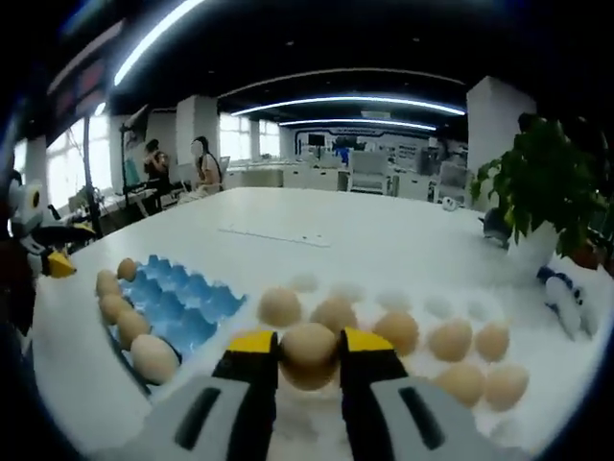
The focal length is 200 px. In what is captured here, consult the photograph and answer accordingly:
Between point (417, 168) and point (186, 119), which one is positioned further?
point (186, 119)

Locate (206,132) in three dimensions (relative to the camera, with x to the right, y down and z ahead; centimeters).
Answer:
(-222.1, -227.3, 350.5)

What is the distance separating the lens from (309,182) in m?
2.56

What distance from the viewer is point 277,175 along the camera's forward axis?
11.498 feet

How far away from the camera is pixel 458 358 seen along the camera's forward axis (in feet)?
0.34

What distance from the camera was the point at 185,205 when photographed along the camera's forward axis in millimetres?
782

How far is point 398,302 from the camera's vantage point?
0.19 metres

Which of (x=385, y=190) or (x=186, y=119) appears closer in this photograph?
(x=385, y=190)

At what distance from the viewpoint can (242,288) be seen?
259 mm

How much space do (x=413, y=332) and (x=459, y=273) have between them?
0.23 metres

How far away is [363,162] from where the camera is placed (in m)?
2.23

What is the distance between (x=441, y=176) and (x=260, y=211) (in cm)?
224.7

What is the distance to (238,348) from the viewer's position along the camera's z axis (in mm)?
77

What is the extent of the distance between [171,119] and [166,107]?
379 millimetres

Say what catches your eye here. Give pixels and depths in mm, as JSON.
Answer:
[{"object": "blue egg tray", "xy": [177, 303], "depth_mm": 183}, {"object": "white tray", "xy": [415, 363], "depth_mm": 114}]

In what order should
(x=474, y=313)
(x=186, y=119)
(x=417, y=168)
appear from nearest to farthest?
1. (x=474, y=313)
2. (x=417, y=168)
3. (x=186, y=119)

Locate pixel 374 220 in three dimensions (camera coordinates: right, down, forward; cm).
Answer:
(18.1, -4.7, 54.0)

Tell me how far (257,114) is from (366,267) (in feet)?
21.28
